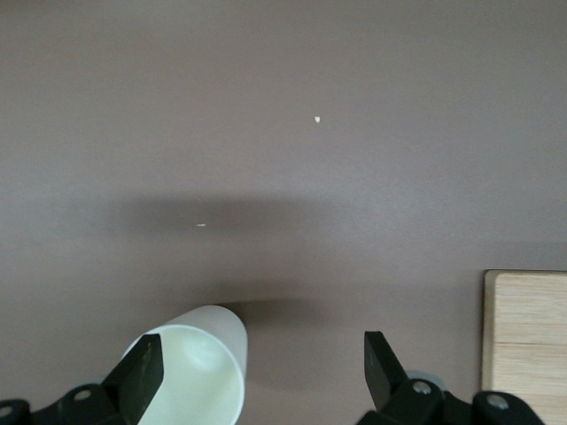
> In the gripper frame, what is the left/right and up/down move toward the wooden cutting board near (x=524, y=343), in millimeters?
190 mm to the right; 47 mm down
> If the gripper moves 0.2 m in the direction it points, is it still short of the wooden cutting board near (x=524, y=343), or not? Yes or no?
no
